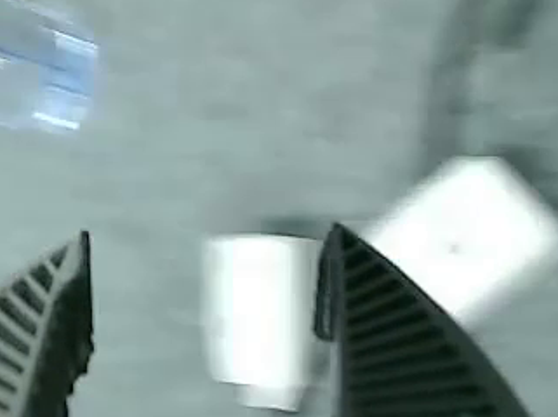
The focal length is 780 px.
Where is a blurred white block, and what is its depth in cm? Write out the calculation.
Pixel: (256, 318)
Opposite edges: (252, 407), (262, 233)
Size in pixels = sqrt((262 - 252)^2 + (407 - 233)^2) = 174 px
True size: about 6.3 cm
Depth = focal length * true size / size in pixels = 780 * 6.3 / 174 = 28.2 cm
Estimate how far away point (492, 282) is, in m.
0.213
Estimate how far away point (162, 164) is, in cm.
32.8
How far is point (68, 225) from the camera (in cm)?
36.9
